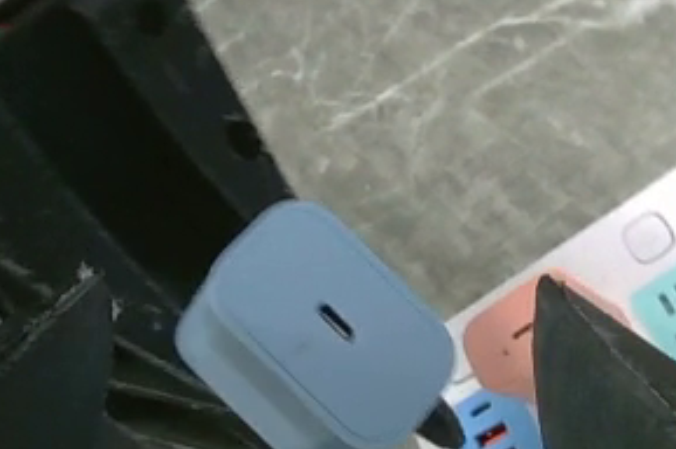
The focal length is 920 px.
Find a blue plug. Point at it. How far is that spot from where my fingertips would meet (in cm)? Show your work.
Where the fingertips would meet: pixel (316, 301), depth ≈ 14.9 cm
Blue plug: pixel (302, 330), depth ≈ 15.2 cm
Ahead = object depth − fingertip depth = 15.2 − 14.9 = 0.3 cm
Right of the fingertips ≈ -0.2 cm
Down from the fingertips ≈ 0.5 cm
Distance = √(ahead² + right² + down²) = √(0.3² + (-0.2)² + 0.5²) = 0.6 cm
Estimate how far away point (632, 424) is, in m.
0.096
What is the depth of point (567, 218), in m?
0.375
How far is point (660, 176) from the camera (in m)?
0.355
